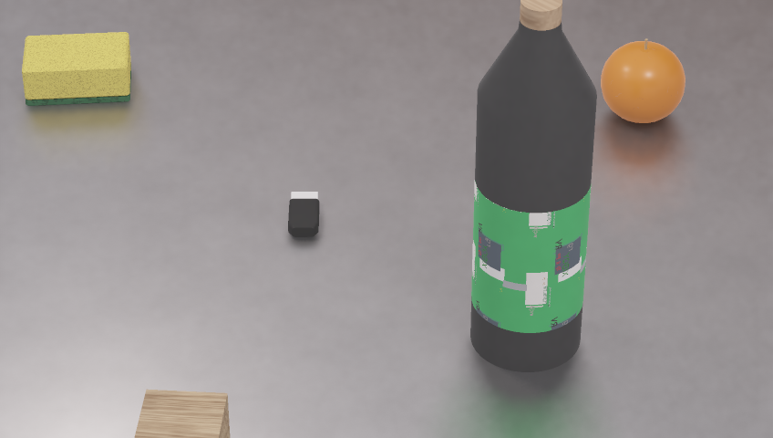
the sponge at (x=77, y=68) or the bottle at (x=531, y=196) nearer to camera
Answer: the bottle
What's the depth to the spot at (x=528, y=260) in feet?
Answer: approx. 5.3 feet
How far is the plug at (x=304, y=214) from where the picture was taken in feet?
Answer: approx. 6.0 feet
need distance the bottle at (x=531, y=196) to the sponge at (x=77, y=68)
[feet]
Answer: approx. 1.8 feet
